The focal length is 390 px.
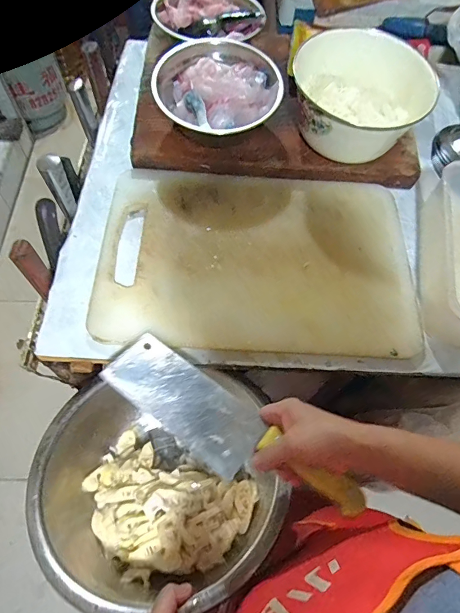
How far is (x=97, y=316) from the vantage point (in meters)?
0.495

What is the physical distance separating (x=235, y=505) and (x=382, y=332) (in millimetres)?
288

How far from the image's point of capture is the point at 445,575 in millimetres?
184

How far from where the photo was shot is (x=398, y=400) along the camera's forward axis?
74.3 cm

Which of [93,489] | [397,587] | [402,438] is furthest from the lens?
[93,489]

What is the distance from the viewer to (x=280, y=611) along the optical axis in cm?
28.5

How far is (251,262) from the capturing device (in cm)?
54.6

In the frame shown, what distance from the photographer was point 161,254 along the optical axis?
0.547 m

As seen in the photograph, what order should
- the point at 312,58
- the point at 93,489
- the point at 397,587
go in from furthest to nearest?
the point at 312,58, the point at 93,489, the point at 397,587

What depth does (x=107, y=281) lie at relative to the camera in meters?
0.520

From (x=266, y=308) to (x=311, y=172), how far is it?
0.257 meters

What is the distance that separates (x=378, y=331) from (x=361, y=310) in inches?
1.39

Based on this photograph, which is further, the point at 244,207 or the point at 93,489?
the point at 244,207

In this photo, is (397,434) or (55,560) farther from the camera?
(55,560)

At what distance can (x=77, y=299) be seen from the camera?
20.47 inches

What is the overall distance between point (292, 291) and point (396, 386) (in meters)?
0.355

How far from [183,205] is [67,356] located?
0.894 feet

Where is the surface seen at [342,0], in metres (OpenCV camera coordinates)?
(0.217, -0.591, 0.754)

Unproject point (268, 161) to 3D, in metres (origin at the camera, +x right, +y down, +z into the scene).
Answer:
(0.061, -0.229, 0.615)

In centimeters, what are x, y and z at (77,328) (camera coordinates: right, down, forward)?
(-19.4, 2.8, 49.7)

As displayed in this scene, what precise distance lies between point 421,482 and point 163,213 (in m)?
0.461

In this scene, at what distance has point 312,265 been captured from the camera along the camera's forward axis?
1.790 ft

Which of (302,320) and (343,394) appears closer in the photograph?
(302,320)
